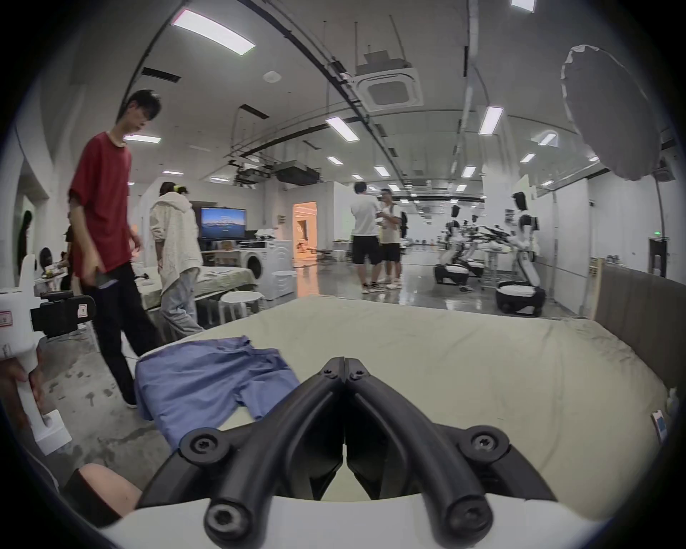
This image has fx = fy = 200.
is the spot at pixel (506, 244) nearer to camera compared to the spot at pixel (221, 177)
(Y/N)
Y
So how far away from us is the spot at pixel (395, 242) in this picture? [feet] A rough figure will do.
10 ft
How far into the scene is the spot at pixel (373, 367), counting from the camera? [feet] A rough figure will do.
2 ft
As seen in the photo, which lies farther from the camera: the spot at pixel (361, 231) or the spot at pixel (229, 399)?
the spot at pixel (361, 231)
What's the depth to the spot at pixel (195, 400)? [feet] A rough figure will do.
1 ft
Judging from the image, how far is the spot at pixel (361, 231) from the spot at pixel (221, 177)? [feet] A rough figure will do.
23 ft
